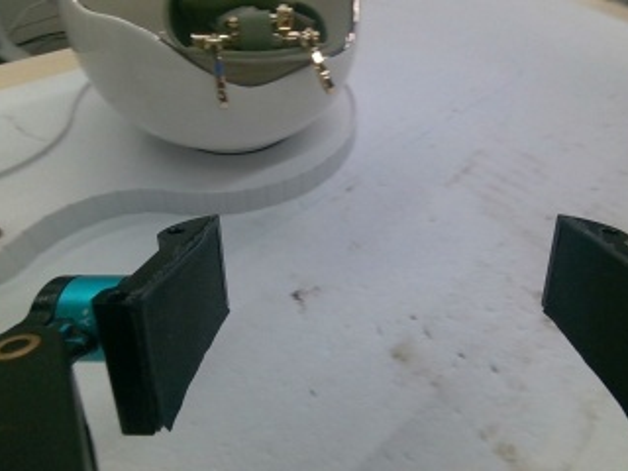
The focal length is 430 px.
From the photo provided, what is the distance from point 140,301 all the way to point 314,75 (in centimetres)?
14.4

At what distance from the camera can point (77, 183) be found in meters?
0.214

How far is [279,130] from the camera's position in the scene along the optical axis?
0.209m

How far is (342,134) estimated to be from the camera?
25.1 cm

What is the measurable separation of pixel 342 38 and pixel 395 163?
0.079m

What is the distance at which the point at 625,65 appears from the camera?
0.365m

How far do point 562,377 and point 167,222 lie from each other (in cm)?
19.2

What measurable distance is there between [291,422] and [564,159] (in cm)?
23.3

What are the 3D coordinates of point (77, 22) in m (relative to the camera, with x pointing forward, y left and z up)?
(0.175, 0.093, 0.084)

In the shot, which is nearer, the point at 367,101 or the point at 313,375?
the point at 313,375

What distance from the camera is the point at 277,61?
17.1 cm

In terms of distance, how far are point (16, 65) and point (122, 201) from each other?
0.217 m

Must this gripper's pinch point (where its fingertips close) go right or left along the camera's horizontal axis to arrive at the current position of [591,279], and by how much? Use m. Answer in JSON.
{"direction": "right", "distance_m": 0.039}

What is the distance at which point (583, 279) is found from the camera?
8.7 centimetres

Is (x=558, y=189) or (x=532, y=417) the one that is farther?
(x=558, y=189)

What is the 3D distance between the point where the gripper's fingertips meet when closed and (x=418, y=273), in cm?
9.3

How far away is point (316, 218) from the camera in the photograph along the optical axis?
22.1 cm

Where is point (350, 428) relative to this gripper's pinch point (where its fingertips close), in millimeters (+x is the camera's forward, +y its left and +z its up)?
(40, 5, -62)

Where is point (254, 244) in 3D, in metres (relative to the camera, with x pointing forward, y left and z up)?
(0.209, 0.028, -0.004)

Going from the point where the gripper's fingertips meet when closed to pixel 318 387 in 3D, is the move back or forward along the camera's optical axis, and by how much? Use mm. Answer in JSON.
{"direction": "forward", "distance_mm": 50}

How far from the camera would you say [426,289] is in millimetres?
193

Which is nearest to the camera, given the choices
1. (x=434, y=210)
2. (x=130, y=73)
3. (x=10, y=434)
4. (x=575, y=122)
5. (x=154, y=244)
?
(x=10, y=434)

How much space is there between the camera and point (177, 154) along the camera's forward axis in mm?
232

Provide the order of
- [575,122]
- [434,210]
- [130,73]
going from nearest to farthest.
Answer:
[130,73], [434,210], [575,122]

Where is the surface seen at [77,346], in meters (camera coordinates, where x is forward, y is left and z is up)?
(0.077, 0.041, -0.019)

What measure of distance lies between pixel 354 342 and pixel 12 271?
149 mm

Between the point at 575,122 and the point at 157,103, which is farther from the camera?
the point at 575,122
